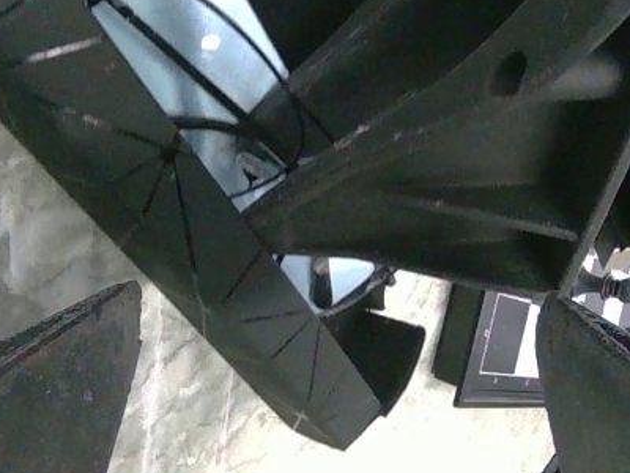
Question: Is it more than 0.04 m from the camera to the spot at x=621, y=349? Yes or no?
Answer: Yes.

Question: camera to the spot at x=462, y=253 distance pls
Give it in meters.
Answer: 0.167 m.

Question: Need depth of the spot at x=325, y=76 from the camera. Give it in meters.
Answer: 0.164 m.

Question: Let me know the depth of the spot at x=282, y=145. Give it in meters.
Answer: 0.169 m.

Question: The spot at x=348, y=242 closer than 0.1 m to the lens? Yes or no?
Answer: No.

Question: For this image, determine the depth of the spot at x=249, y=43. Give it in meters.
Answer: 0.177 m.

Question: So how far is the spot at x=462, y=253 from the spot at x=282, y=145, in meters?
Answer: 0.052 m.

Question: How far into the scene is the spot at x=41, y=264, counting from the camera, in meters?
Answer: 0.161 m.

